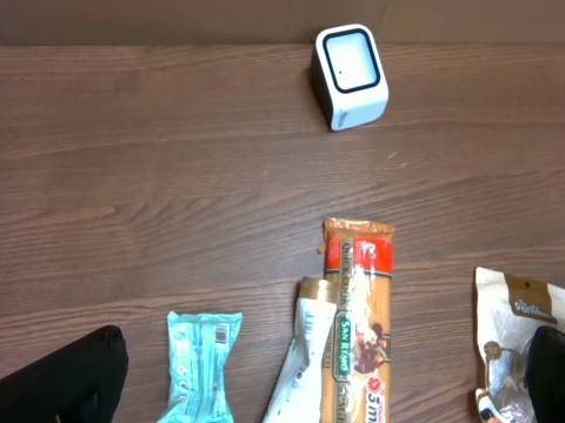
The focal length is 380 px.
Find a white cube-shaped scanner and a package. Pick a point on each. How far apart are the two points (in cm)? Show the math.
White cube-shaped scanner: at (349, 81), depth ≈ 53.1 cm
Package: at (359, 239), depth ≈ 50.4 cm
Offset across the image ≈ 21.8 cm
Depth offset = 53.1 − 50.4 = 2.7 cm
Distance = √(offset across the image² + depth offset²) = √(21.8² + 2.7²) = 22.0 cm
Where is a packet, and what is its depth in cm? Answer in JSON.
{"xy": [203, 334], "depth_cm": 43.4}
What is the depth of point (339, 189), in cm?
55.3
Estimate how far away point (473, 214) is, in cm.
57.9
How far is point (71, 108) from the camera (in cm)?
52.3
